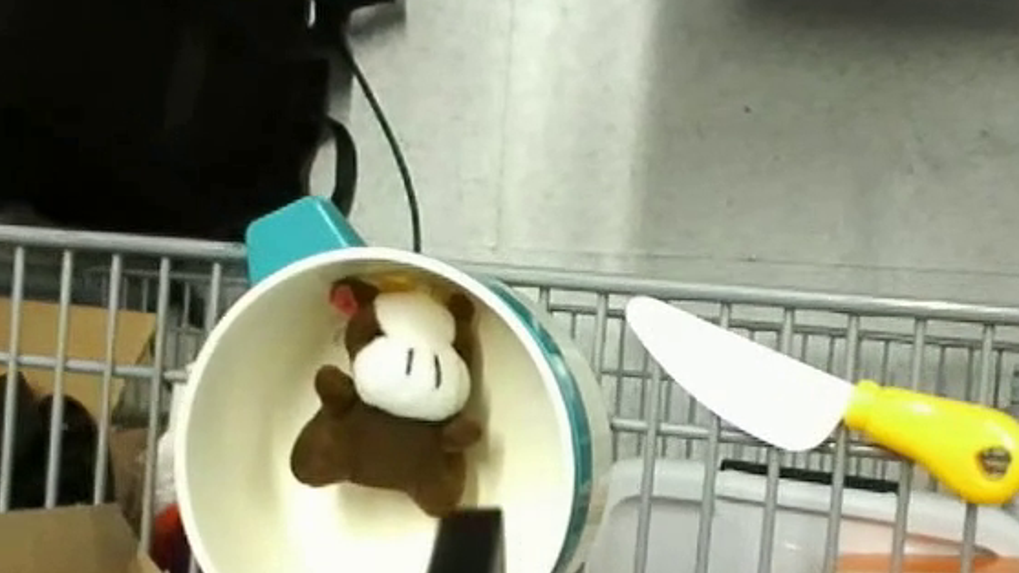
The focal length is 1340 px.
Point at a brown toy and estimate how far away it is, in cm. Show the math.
Pixel: (390, 436)
Edge pixels: (317, 374), (467, 409)
Span in the image = √((467 - 317)² + (409 - 374)²) = 154 px
Physical span ≈ 4.6 cm
Depth = focal length × physical span / span in the image = 1340 × 4.6 / 154 = 40.0 cm
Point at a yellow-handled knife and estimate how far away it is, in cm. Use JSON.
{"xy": [772, 394], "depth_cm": 41.3}
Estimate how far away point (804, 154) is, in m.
1.14
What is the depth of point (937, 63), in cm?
111.1
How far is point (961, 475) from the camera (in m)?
0.39
